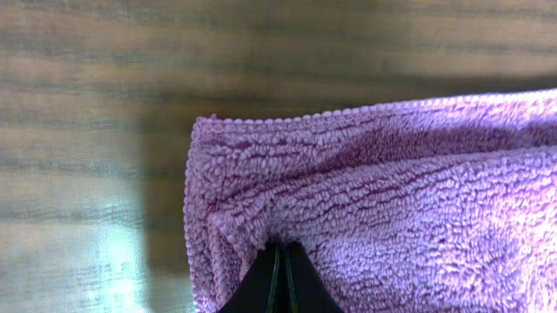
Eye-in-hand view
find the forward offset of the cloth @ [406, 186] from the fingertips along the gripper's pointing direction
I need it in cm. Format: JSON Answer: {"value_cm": 0.7}
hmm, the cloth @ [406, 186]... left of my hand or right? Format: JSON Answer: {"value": "right"}
